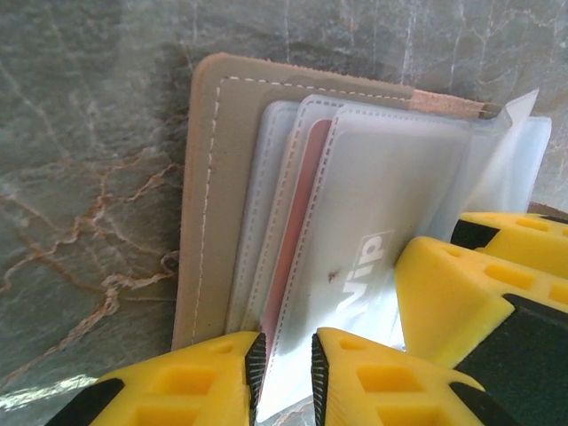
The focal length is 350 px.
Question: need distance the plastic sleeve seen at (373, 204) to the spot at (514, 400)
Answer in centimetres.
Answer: 5.3 cm

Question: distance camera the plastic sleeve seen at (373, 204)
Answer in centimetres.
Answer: 9.3 cm

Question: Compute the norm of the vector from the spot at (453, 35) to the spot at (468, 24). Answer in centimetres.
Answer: 0.6 cm

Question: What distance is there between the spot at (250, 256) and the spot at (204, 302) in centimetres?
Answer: 1.5 cm

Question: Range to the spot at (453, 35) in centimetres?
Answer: 9.7 cm

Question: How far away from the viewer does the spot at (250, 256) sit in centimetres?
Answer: 8.0 cm

